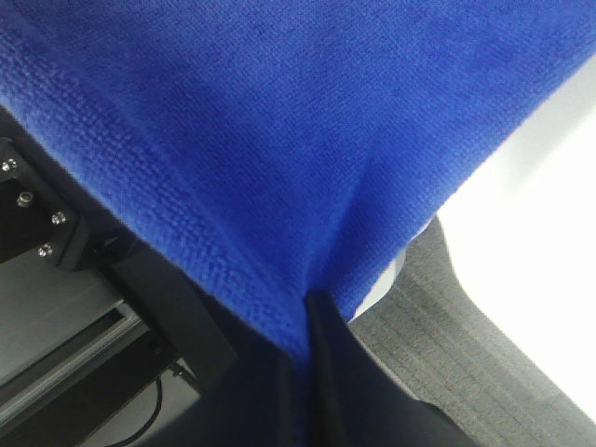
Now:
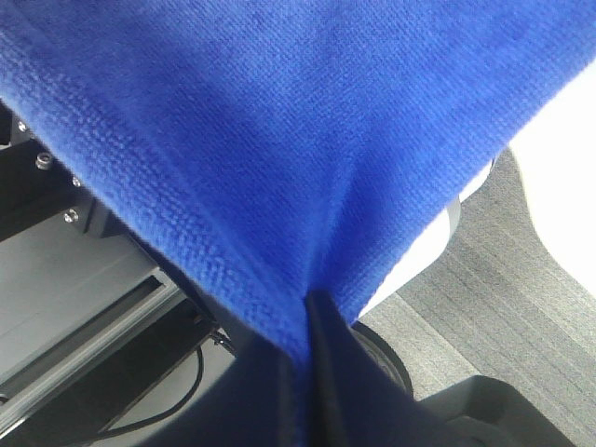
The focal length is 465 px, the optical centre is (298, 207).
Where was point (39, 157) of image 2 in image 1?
[20, 196]
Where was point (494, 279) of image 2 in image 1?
[440, 316]
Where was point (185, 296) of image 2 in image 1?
[147, 328]
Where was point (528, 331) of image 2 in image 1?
[471, 366]
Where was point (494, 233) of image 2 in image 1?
[440, 271]
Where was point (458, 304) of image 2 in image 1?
[407, 339]
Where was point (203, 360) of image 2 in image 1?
[162, 391]
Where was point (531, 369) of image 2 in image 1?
[474, 403]
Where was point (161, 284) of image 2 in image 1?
[123, 317]
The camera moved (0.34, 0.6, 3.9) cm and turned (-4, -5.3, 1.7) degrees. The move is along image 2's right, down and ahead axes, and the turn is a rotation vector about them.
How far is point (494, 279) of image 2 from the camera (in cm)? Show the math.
Same point in image 1: (440, 316)
Lens distortion: small
Without the rotation = (440, 316) rotated by (4, 5.3, -1.7) degrees = (489, 280)
Parallax in x = 489 − 494 = -5 px, too small to triangulate
Depth ≈ 120.9 cm
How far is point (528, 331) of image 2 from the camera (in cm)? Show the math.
Same point in image 1: (471, 366)
Lens distortion: small
Without the rotation = (471, 366) rotated by (4, 5.3, -1.7) degrees = (522, 330)
Parallax in x = 522 − 528 = -6 px, too small to triangulate
Depth ≈ 122.5 cm
